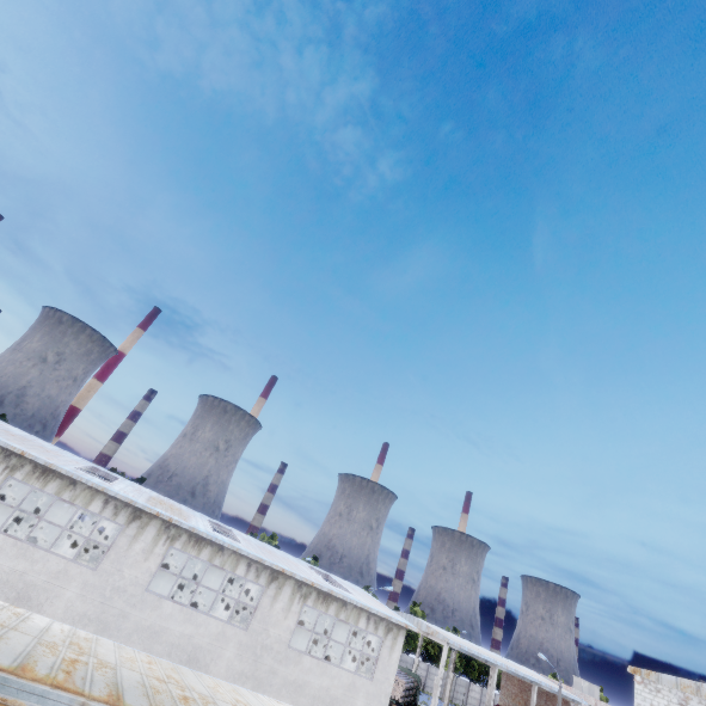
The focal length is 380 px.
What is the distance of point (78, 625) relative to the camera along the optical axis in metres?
17.3

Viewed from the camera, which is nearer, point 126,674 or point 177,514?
point 126,674

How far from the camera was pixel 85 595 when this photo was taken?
58.2 feet

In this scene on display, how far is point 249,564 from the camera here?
2109 cm

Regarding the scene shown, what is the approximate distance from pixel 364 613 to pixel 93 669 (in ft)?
62.9

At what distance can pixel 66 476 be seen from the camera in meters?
18.7

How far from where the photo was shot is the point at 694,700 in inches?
959

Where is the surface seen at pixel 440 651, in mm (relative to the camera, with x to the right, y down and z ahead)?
(15596, 53450, 69755)

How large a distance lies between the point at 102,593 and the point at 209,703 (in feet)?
44.0

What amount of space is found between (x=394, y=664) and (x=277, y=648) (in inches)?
290

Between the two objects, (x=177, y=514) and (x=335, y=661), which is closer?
(x=177, y=514)

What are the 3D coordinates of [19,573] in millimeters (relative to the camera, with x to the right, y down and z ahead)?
(-14564, 9665, 16981)

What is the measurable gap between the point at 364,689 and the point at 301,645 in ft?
43.1

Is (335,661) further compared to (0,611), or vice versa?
(335,661)

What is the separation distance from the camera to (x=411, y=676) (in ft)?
139

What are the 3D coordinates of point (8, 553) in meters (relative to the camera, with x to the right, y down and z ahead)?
(-15.09, 8.81, 17.02)

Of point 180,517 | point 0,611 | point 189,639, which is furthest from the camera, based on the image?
point 180,517

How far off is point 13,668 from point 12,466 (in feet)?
53.5

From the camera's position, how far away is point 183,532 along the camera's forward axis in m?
20.2

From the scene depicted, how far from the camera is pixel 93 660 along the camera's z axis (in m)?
7.99

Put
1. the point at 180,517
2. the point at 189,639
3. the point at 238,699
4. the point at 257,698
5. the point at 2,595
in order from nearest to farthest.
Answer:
the point at 238,699 → the point at 257,698 → the point at 2,595 → the point at 189,639 → the point at 180,517

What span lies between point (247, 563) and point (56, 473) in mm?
10530

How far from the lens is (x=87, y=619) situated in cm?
1752
